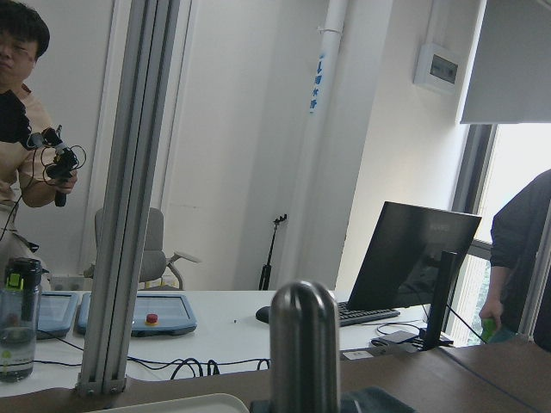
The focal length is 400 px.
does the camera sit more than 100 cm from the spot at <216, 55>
Yep.
